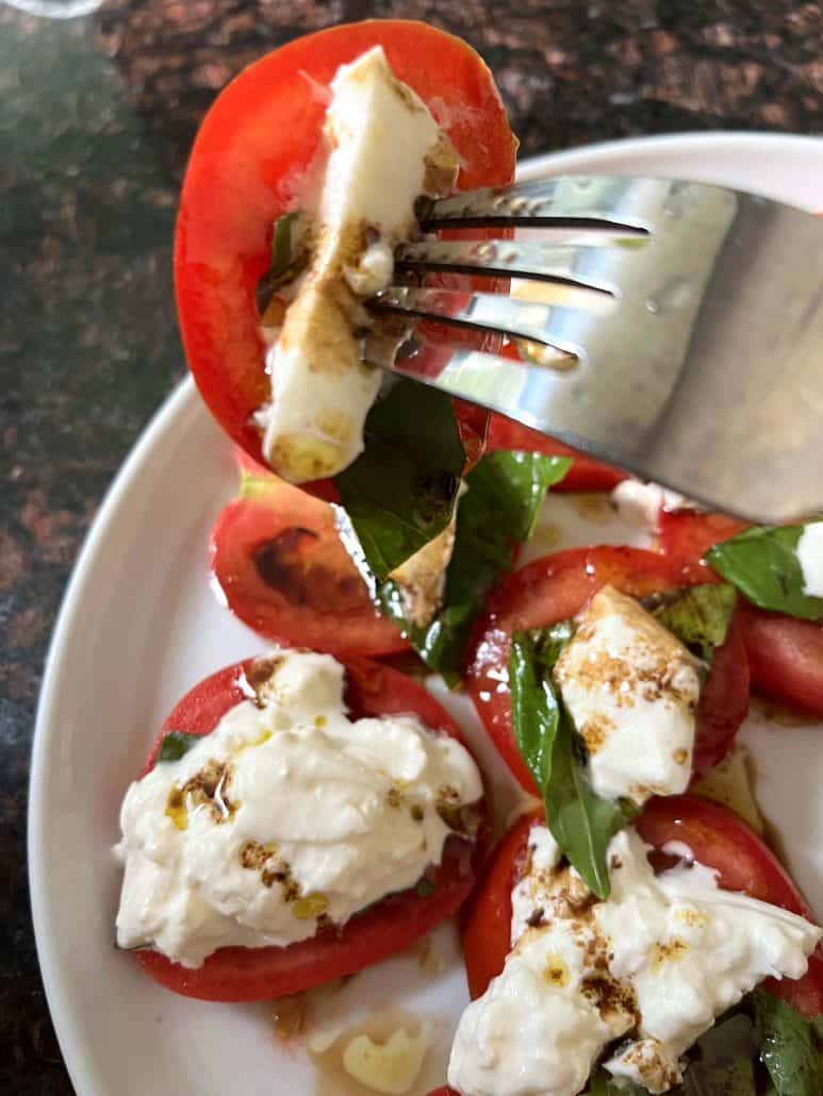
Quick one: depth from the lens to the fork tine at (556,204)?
17.3 centimeters

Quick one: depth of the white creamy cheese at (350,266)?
18.5 centimeters

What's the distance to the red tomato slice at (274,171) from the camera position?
19.2 centimeters

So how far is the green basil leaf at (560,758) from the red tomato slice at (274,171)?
10.3 centimeters

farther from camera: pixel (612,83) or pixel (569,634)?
pixel (612,83)

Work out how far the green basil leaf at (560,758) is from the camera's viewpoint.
23.4 centimeters

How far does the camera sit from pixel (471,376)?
17.3 centimeters

